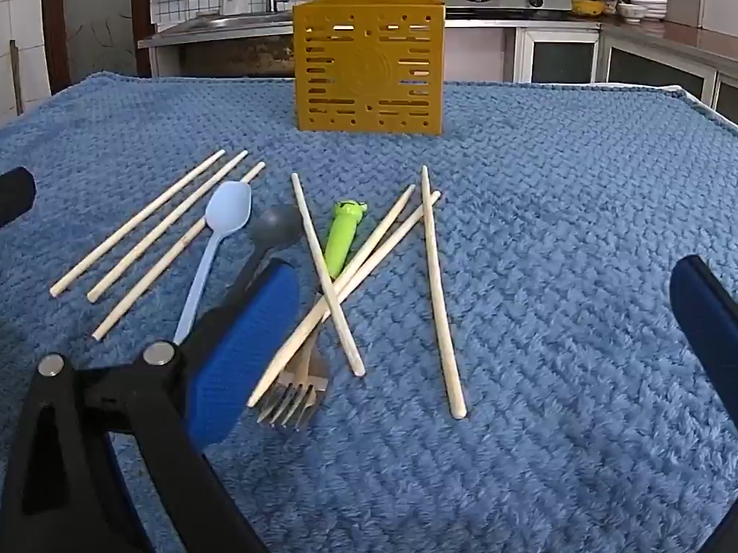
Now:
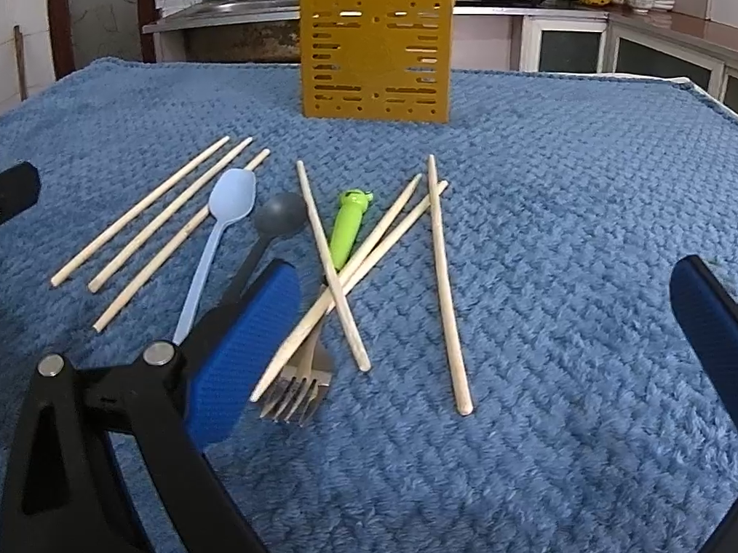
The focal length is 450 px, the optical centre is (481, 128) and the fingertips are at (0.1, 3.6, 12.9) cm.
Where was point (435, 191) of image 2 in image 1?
[428, 202]
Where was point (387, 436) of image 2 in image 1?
[382, 440]
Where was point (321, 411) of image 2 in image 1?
[317, 416]
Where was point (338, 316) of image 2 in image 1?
[334, 324]
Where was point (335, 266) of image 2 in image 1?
[330, 275]
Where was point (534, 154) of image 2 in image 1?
[527, 164]
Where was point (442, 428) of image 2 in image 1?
[437, 432]
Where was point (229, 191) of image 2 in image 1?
[225, 204]
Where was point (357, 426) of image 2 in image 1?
[353, 431]
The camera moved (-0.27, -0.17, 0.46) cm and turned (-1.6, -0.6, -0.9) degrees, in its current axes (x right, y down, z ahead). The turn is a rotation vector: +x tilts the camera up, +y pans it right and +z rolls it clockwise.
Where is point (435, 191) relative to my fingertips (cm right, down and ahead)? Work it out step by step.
In image 1: (428, 202)
Lens distortion: small
With the camera's turn undone = (428, 202) rotated by (1.6, 0.6, 0.9) degrees = (432, 188)
Parallax in x = 432 − 435 = -3 px, too small to triangulate
Estimated depth ≈ 30.7 cm
Right of the camera = (x − centre x) × depth ÷ focal length = (435 − 481) × 30.7 ÷ 450 = -3.1 cm
Down from the camera = (y − centre y) × depth ÷ focal length = (191 − 128) × 30.7 ÷ 450 = 4.3 cm
From the fingertips = (right, down, depth) − fingertips = (-3.1, 4.3, 30.7) − (0.1, 3.6, 12.9) = (-3.2, 0.7, 17.8) cm
Between the fingers? no
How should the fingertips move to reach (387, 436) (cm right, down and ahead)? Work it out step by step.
In image 1: (382, 440)
Lens distortion: too large to triangulate
Estimated depth ≈ 14.4 cm
Right of the camera ≈ -3.7 cm
Down from the camera ≈ 12.2 cm
From the fingertips = (right, down, depth) − fingertips = (-3.7, 12.2, 14.4) − (0.1, 3.6, 12.9) = (-3.8, 8.6, 1.5) cm
Between the fingers? no
